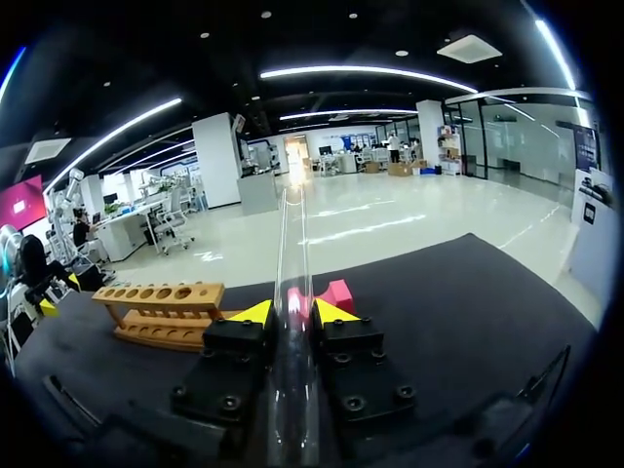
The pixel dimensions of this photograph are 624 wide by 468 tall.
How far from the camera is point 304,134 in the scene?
529.0 centimetres

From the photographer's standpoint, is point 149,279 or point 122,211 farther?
point 122,211

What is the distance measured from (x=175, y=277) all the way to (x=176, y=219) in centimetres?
119.1

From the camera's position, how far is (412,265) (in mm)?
315

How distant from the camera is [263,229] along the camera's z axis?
312.2 centimetres

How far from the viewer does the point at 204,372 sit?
2.24 inches

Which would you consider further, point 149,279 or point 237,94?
point 237,94

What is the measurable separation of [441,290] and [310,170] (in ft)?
18.46

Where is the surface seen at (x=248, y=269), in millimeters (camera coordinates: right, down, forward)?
(-518, 432, 2022)

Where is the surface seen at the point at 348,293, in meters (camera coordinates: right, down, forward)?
(0.058, 0.079, 0.229)

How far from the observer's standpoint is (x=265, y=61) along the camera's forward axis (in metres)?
2.56

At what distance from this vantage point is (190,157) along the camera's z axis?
16.770 feet

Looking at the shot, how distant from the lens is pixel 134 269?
225.1 centimetres

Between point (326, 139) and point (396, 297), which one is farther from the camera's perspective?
point (326, 139)

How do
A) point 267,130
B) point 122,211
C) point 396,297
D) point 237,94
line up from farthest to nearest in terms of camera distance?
1. point 267,130
2. point 237,94
3. point 122,211
4. point 396,297

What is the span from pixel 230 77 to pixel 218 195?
9.622 ft

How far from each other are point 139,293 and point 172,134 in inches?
233.85

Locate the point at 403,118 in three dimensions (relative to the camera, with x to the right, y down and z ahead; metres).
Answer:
(3.321, -3.476, 5.319)

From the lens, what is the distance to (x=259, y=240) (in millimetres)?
2723

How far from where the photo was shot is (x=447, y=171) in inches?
186.15

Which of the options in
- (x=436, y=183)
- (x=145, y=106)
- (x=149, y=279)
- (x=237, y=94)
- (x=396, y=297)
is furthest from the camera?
(x=436, y=183)

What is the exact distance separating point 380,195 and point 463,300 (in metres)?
3.95

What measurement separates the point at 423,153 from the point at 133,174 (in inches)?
355.22
